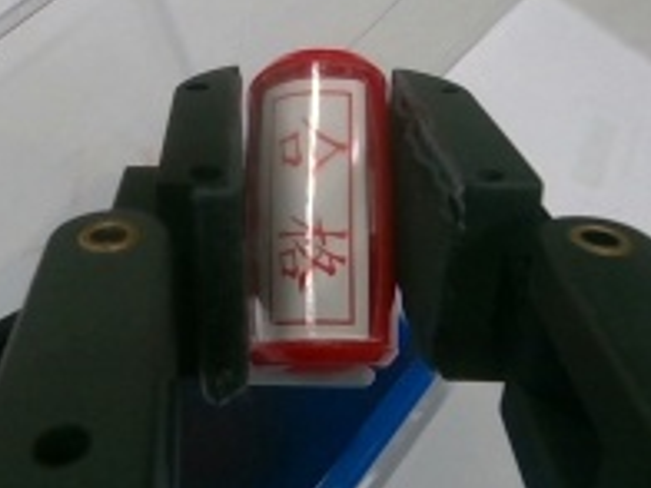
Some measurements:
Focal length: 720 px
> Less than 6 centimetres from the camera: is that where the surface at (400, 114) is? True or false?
false
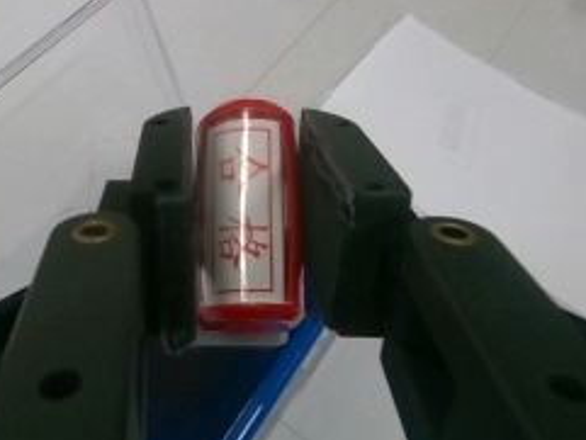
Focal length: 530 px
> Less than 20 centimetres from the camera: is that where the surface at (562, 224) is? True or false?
false
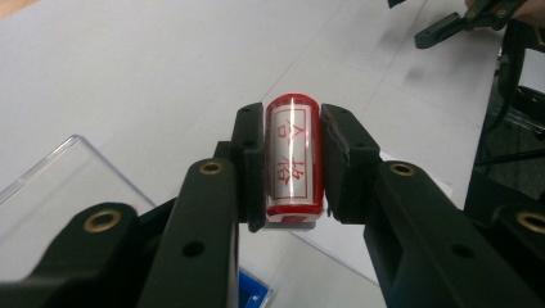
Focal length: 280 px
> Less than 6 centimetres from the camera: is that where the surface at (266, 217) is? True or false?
false
